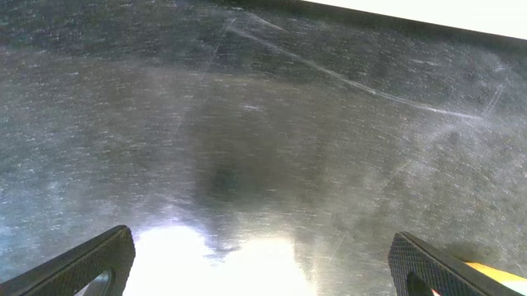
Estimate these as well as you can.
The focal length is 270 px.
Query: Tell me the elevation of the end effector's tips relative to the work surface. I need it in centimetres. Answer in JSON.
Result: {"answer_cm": 13.4}
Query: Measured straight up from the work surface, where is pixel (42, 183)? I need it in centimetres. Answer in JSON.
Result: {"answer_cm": 0.0}
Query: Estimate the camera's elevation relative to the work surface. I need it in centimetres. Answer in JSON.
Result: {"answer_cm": 23.5}
